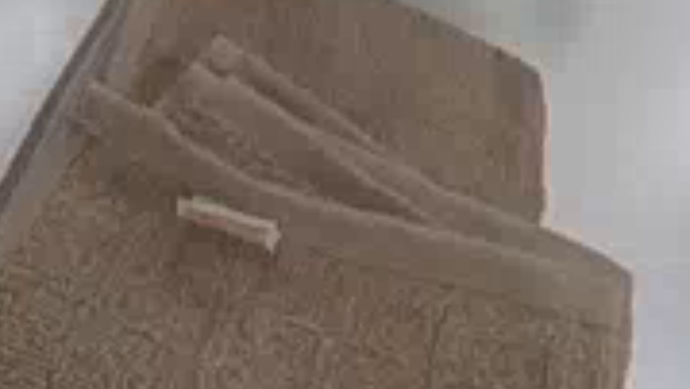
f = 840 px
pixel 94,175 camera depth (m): 0.238
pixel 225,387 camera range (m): 0.221
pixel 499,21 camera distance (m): 0.413
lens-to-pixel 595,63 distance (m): 0.435
